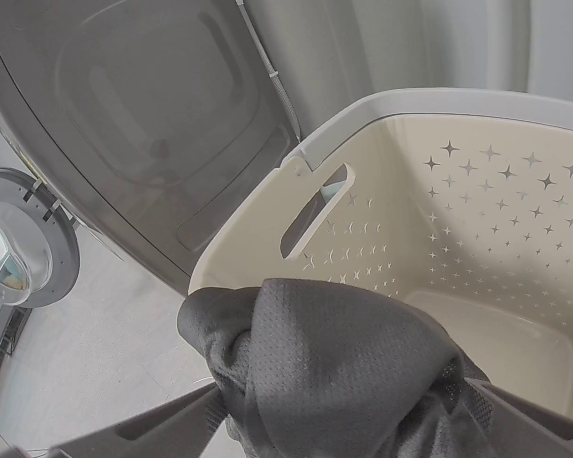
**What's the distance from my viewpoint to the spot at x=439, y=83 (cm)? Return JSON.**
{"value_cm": 44.5}

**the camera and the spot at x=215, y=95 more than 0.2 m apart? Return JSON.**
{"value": true}

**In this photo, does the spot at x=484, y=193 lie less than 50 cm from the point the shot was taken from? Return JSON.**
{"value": true}

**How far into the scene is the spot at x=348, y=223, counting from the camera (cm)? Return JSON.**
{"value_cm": 25.0}

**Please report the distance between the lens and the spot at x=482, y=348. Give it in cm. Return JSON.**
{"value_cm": 27.1}

